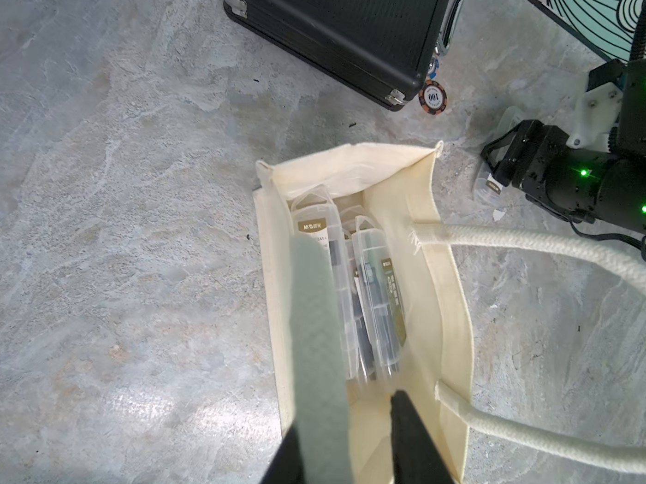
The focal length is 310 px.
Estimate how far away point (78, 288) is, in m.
0.264
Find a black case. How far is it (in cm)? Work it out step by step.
Location: (348, 3)
Endpoints: (246, 26), (441, 26)
Apparent size = 441 - 246 = 195 px
Physical size ~ 20.3 cm
Depth = focal length * physical size / apparent size = 310 * 20.3 / 195 = 32.3 cm
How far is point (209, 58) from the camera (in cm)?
31.0
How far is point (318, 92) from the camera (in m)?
0.344
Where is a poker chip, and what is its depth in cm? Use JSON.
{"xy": [434, 97], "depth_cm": 39.9}
